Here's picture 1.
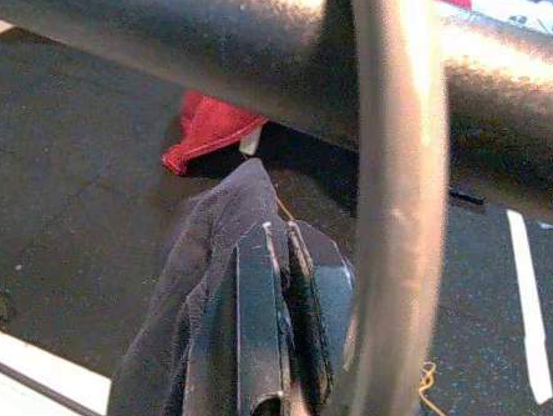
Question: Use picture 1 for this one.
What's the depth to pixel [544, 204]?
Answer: The range from the camera to pixel [544, 204] is 9.4cm.

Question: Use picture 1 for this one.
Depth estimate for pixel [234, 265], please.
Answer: The picture puts pixel [234, 265] at a depth of 8.1cm.

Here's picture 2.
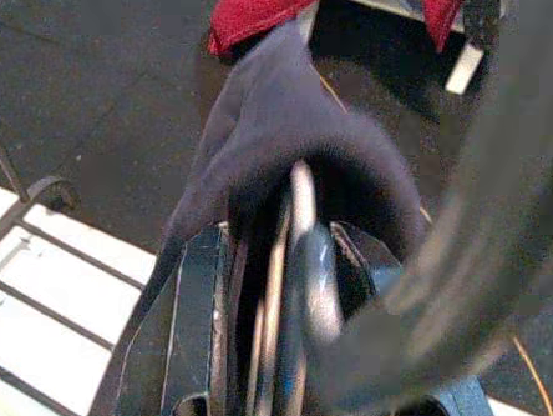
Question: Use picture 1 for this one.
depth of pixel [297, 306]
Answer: Pixel [297, 306] has a depth from the camera of 7.8cm.

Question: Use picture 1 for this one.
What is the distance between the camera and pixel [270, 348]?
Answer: In camera coordinates, pixel [270, 348] has a depth of 6.8cm.

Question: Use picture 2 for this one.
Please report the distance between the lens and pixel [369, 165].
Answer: Looking through the camera, pixel [369, 165] is about 10.0cm away.

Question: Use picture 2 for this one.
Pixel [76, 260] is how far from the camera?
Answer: Measured from the camera, pixel [76, 260] is 96.0cm away.

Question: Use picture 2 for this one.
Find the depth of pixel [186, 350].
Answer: The range from the camera to pixel [186, 350] is 7.0cm.

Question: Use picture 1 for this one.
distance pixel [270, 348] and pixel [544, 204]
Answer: A straight line from pixel [270, 348] to pixel [544, 204] would be 5.8cm long.

